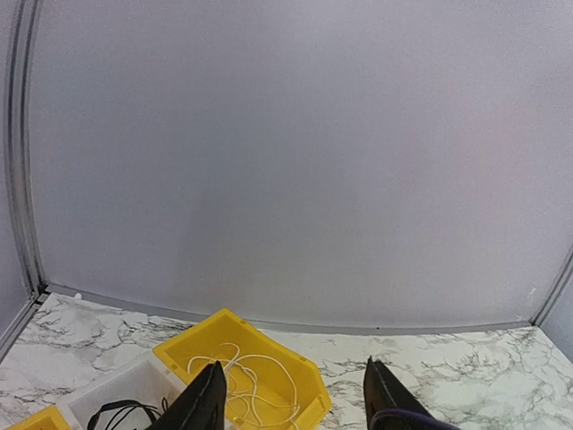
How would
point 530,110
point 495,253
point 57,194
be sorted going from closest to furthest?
point 57,194, point 530,110, point 495,253

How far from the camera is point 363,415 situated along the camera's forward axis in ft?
1.11

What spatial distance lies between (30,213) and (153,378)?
1.135ft

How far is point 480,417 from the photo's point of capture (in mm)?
338

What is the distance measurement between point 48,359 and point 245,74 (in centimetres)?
45.4

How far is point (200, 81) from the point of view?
0.33 metres

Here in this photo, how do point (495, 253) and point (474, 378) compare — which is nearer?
point (474, 378)

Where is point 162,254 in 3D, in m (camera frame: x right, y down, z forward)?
(-0.194, 0.051, 0.422)

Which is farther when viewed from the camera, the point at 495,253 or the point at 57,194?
the point at 495,253

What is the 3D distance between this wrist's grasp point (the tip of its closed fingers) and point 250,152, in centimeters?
32.2

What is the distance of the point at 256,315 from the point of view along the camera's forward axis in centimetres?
48.6

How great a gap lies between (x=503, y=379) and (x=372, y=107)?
53.3 cm

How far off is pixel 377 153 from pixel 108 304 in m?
0.48

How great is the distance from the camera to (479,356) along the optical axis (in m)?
0.47

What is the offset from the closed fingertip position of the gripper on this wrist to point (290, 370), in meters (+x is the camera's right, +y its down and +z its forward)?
(-0.003, 0.123, 0.235)

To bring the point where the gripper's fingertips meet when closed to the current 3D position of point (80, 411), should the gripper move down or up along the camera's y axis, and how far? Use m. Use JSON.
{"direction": "down", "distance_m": 0.122}

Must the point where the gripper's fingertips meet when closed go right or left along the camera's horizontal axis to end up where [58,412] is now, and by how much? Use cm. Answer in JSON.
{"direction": "left", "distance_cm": 20.8}

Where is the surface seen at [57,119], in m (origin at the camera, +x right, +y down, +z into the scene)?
(-0.330, -0.142, 0.320)

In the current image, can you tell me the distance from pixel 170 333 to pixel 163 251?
124 millimetres

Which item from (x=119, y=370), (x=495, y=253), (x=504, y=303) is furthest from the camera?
(x=504, y=303)

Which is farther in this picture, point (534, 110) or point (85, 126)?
point (534, 110)

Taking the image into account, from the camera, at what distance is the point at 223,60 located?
326mm

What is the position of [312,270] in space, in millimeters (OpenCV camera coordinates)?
(32, 76, 461)

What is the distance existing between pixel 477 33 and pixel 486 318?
59.9 cm

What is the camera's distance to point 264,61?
1.091 feet

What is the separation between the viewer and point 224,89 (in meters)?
0.34

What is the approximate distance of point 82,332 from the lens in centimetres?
34.6
